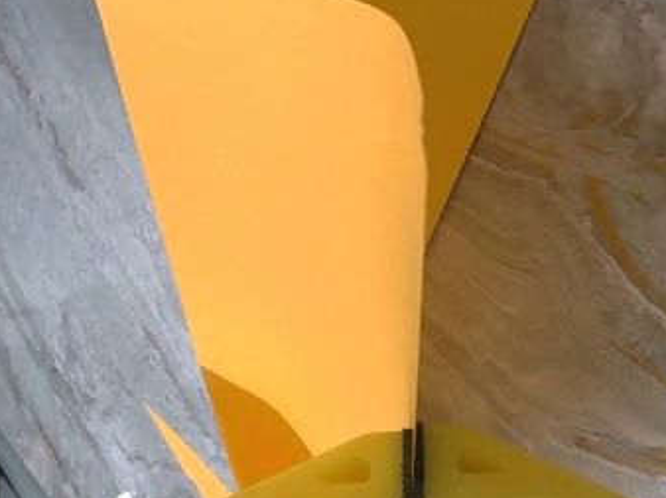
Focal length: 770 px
**Question:** what's the real distance the surface at (219, 333) to the surface at (103, 317)
(Unit: centimetres)
**Answer:** 15.4 cm

**Question:** what depth is the surface at (631, 453) at
(Unit: centimetres)
**Answer:** 13.8 cm

**Question:** Would you say the surface at (527, 497) or the surface at (103, 317) is farther from the camera?
**Answer:** the surface at (103, 317)

**Question:** Between the surface at (22, 138) and the surface at (527, 497), how far is it (centimetres)?
**Answer:** 30.4 cm

**Question:** If I'm looking through this camera, how far away is the surface at (22, 138) (centimetres)?
**Answer:** 33.0 cm

**Question:** Let me know the depth of the surface at (136, 229). (Unit: centimetres)
**Answer:** 26.6 cm

**Question:** Given the surface at (119, 430) and the surface at (219, 333), return the one closer to the camera.
**Answer:** the surface at (219, 333)

